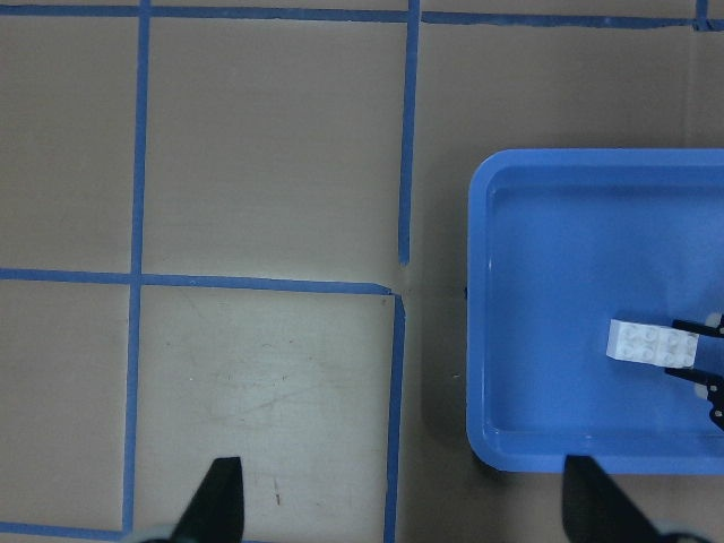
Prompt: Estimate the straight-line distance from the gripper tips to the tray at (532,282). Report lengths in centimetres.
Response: Approximately 33 centimetres

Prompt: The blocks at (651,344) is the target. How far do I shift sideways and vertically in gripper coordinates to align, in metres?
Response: Right by 0.23 metres / down by 0.03 metres

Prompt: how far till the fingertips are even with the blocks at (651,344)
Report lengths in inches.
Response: Approximately 11 inches

